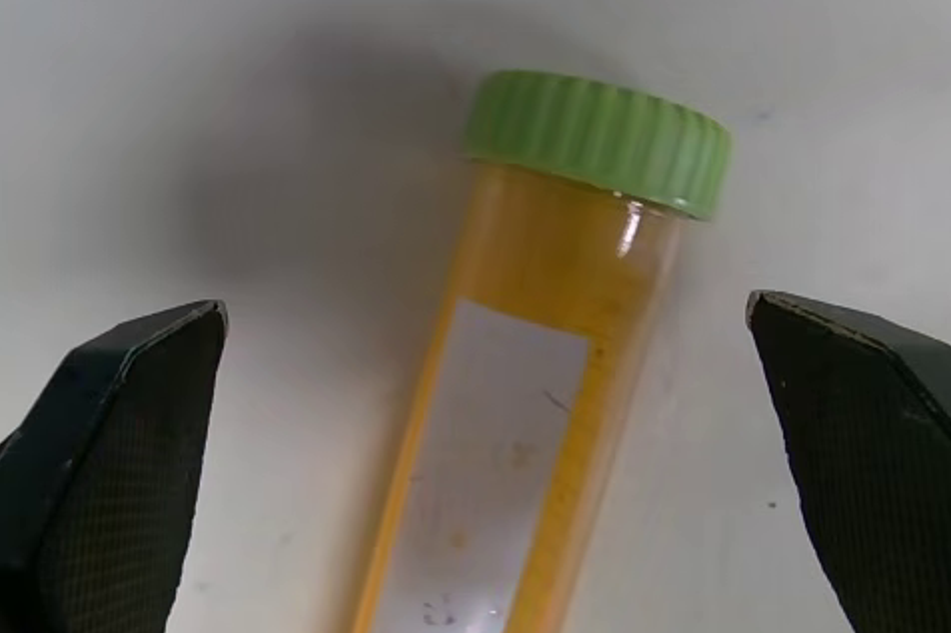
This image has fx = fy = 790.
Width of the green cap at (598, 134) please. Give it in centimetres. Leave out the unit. 1.3
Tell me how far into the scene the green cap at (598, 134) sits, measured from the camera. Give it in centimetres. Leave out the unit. 9.9
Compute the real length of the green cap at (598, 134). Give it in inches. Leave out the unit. 1.3
